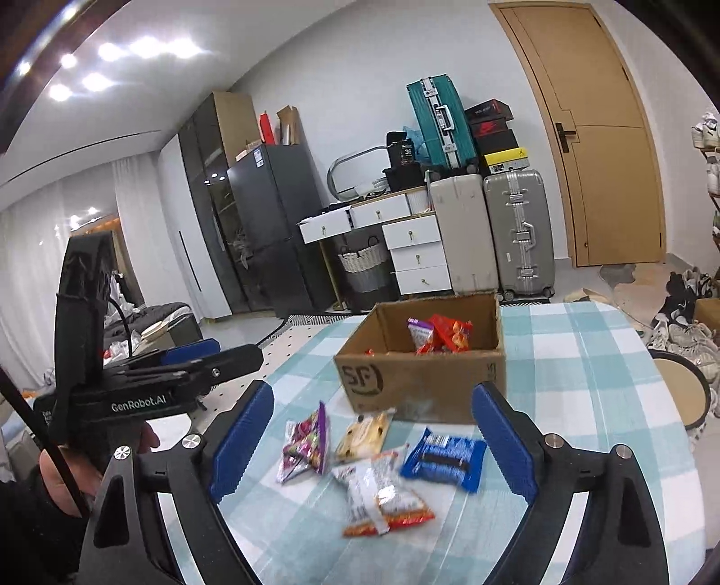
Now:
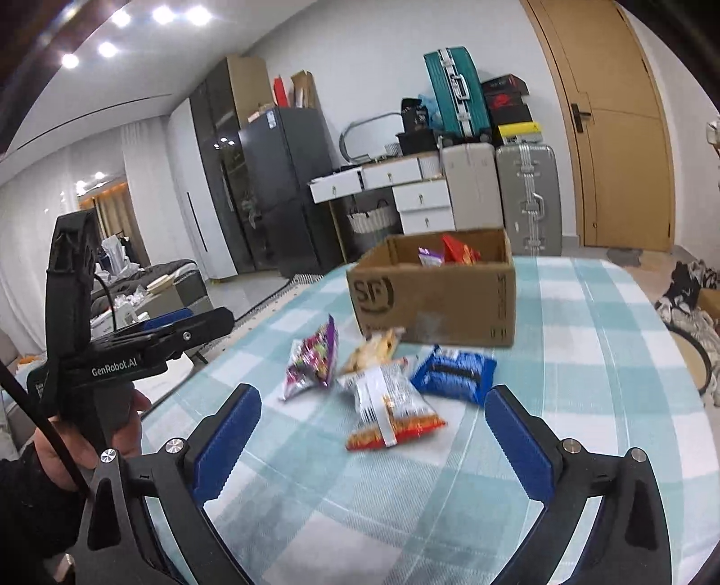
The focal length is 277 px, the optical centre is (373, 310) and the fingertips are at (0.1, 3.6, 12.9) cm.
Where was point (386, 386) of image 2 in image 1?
[377, 485]
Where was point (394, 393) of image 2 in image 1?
[384, 491]
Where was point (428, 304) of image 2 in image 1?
[418, 389]
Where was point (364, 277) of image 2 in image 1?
[352, 363]
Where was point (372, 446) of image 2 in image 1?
[366, 534]
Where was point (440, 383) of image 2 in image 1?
[430, 472]
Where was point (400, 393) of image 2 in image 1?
[390, 491]
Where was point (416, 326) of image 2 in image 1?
[406, 408]
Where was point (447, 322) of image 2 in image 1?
[438, 404]
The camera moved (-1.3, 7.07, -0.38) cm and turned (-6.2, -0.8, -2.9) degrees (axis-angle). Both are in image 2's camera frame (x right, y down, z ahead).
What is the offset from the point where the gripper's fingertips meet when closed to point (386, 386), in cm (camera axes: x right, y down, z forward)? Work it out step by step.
Match in image 1: (377, 485)
Lens distortion: too large to triangulate
Depth by eye ~ 24.7 cm
Right of the camera ~ 1.2 cm
Down from the camera ~ 7.0 cm
From the fingertips = (right, down, depth) - fingertips = (1.2, 7.0, 24.7) - (0.1, 3.6, 12.9) = (1.1, 3.4, 11.8) cm
Between the fingers? no
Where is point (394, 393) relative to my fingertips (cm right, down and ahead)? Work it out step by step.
Match in image 1: (384, 491)
Lens distortion: too large to triangulate
Depth by eye ~ 23.8 cm
Right of the camera ~ 1.8 cm
Down from the camera ~ 7.4 cm
From the fingertips = (right, down, depth) - fingertips = (1.8, 7.4, 23.8) - (0.1, 3.6, 12.9) = (1.7, 3.8, 10.9) cm
Between the fingers? no
